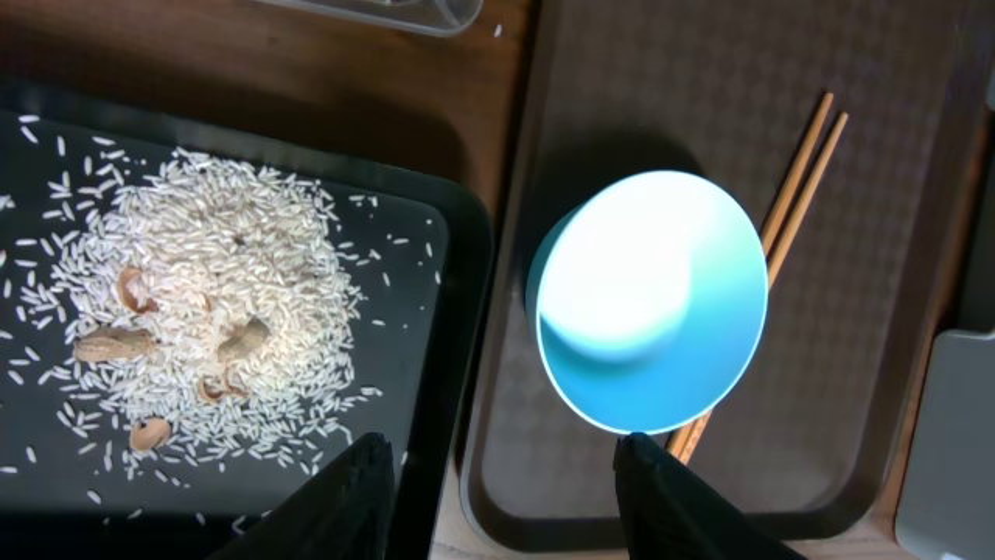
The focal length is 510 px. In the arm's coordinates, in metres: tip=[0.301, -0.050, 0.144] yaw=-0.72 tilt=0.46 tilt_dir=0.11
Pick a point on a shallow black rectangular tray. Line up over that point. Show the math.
Shallow black rectangular tray: at (412, 358)
Going straight down, the gripper lands at: (397, 315)
Offset right in the image ≈ 0.007 m
Offset up in the image ≈ -0.022 m
Image right, in the arm's axes = (cos(yaw), sin(yaw)) = (cos(-0.72), sin(-0.72)) = (0.752, -0.659)
Image up, in the arm's axes = (-sin(yaw), cos(yaw)) = (0.659, 0.752)
Move = offset right × image right + offset up × image up = 0.007 × (0.752, -0.659) + (-0.022) × (0.659, 0.752) = (-0.009, -0.021) m
Target = tip + move = (0.301, -0.050) + (-0.009, -0.021) = (0.292, -0.071) m
Distance to move = √((-0.009)² + (-0.021)²) = 0.023 m
Already lined up (within 0.02 m)? 0.023 ≥ 0.02, so no
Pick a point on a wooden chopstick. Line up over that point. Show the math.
Wooden chopstick: at (779, 238)
Going straight down, the gripper lands at: (397, 315)
Offset right in the image ≈ 0.223 m
Offset up in the image ≈ 0.036 m
Image right, in the arm's axes = (cos(yaw), sin(yaw)) = (cos(-0.72), sin(-0.72)) = (0.752, -0.659)
Image up, in the arm's axes = (-sin(yaw), cos(yaw)) = (0.659, 0.752)
Move = offset right × image right + offset up × image up = 0.223 × (0.752, -0.659) + 0.036 × (0.659, 0.752) = (0.191, -0.120) m
Target = tip + move = (0.301, -0.050) + (0.191, -0.120) = (0.492, -0.170) m
Distance to move = √(0.191² + (-0.120)²) = 0.226 m
Already lined up (within 0.02 m)? 0.226 ≥ 0.02, so no
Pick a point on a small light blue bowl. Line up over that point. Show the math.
Small light blue bowl: at (647, 271)
Going straight down, the gripper lands at: (397, 315)
Offset right in the image ≈ 0.130 m
Offset up in the image ≈ 0.019 m
Image right, in the arm's axes = (cos(yaw), sin(yaw)) = (cos(-0.72), sin(-0.72)) = (0.752, -0.659)
Image up, in the arm's axes = (-sin(yaw), cos(yaw)) = (0.659, 0.752)
Move = offset right × image right + offset up × image up = 0.130 × (0.752, -0.659) + 0.019 × (0.659, 0.752) = (0.110, -0.071) m
Target = tip + move = (0.301, -0.050) + (0.110, -0.071) = (0.411, -0.121) m
Distance to move = √(0.110² + (-0.071)²) = 0.131 m
Already lined up (within 0.02 m)? 0.131 ≥ 0.02, so no
